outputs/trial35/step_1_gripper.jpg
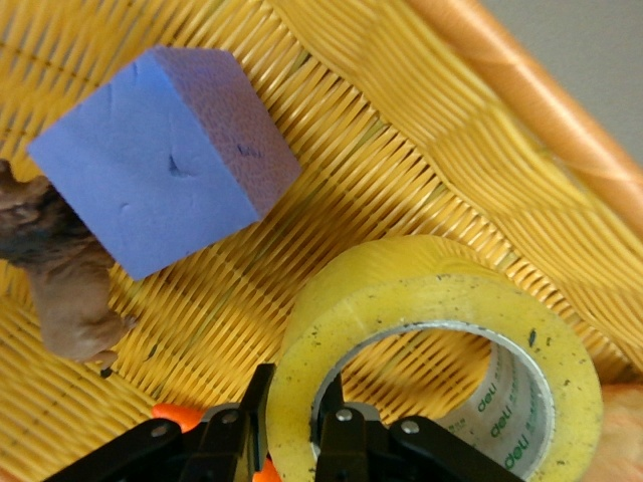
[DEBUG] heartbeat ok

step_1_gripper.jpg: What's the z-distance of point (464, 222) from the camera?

17.9 cm

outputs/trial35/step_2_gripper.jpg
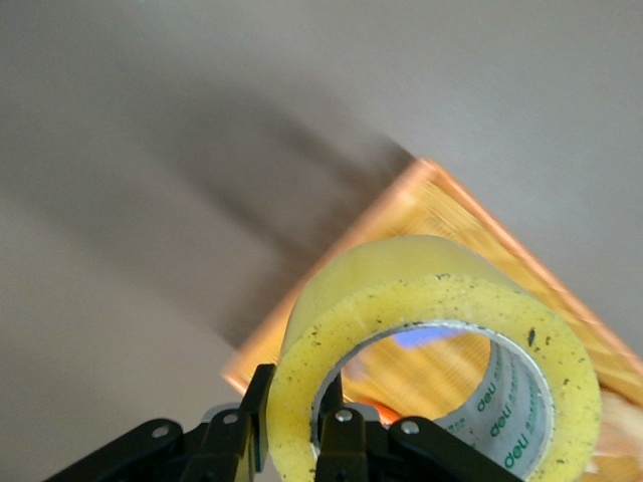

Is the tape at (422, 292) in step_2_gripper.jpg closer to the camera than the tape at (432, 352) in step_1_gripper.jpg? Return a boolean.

true

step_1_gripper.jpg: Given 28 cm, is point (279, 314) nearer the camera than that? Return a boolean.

true

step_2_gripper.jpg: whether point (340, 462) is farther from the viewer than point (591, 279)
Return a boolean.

false

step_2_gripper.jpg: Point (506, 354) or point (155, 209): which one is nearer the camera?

point (506, 354)

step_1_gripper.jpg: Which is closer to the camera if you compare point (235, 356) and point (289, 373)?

point (289, 373)

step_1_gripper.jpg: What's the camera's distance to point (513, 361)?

15.2 cm

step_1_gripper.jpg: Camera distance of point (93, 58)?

16.5 cm

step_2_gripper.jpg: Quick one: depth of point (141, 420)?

49.0 cm

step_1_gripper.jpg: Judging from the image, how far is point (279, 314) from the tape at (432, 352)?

8.3 cm

